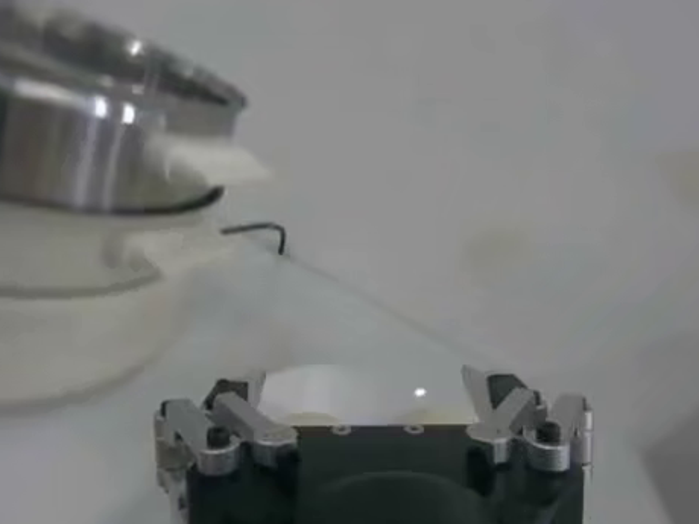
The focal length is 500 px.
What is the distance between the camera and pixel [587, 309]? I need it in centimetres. The depth is 61.2cm.
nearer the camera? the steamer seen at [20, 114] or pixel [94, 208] The steamer seen at [20, 114] is nearer the lens.
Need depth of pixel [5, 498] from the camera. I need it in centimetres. Its depth is about 26.5cm.
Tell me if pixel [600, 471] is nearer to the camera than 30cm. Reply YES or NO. NO
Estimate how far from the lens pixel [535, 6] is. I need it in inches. The depth is 22.5in.
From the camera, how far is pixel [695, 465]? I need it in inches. Around 23.9in.
